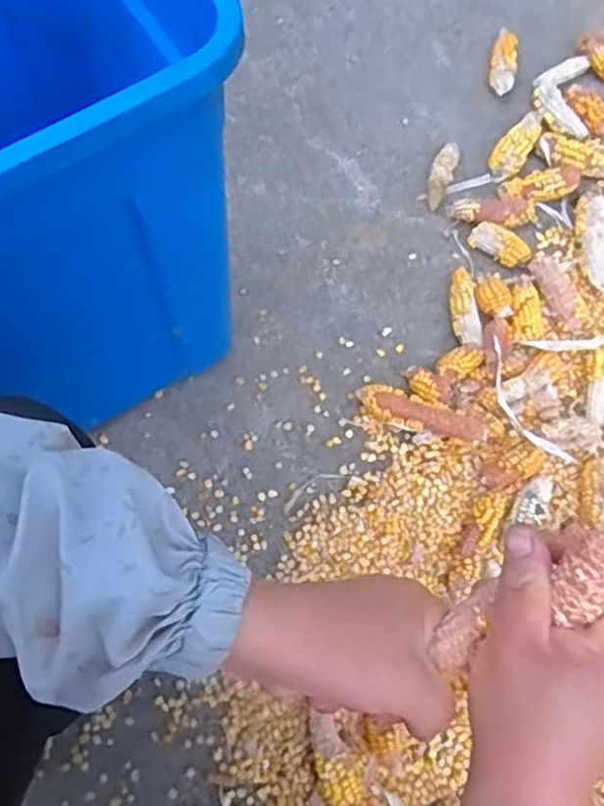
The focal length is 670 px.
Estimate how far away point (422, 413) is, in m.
0.71
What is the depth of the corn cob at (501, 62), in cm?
91.1
